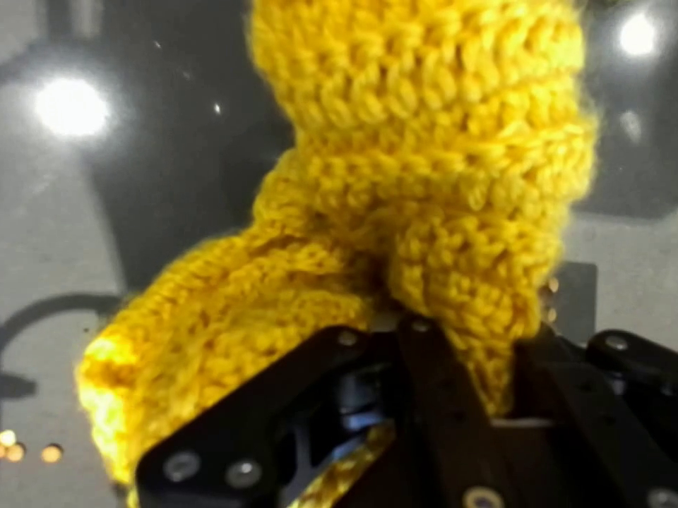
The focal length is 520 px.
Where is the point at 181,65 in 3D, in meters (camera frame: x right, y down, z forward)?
(-0.050, -0.060, 0.167)

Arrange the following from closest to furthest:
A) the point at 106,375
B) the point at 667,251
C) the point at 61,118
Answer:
the point at 106,375 < the point at 61,118 < the point at 667,251

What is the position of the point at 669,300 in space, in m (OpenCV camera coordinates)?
(0.124, 0.017, 0.191)

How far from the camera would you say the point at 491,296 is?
12.1cm

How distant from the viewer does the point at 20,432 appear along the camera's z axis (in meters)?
0.175

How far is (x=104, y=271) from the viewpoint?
17.2 centimetres

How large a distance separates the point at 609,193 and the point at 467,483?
149 millimetres

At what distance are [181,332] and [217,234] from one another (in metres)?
0.047

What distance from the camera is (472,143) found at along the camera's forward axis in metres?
0.117

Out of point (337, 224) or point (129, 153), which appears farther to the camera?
point (129, 153)

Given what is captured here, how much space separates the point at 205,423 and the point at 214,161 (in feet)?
0.331

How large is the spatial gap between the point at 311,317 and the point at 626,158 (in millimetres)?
133

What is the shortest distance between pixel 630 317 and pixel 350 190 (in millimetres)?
129

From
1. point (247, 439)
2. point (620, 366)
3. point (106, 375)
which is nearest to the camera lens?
point (247, 439)

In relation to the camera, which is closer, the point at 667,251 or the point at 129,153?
the point at 129,153

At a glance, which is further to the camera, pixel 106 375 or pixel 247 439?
pixel 106 375

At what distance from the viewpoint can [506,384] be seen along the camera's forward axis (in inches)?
4.89

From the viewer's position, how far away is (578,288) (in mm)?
186

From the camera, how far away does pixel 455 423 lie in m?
0.085

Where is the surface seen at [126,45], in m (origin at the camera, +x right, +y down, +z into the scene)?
(-0.066, -0.066, 0.165)

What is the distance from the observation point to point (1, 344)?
0.563 feet

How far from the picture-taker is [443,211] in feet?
0.408

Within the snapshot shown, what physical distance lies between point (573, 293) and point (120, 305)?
158 mm
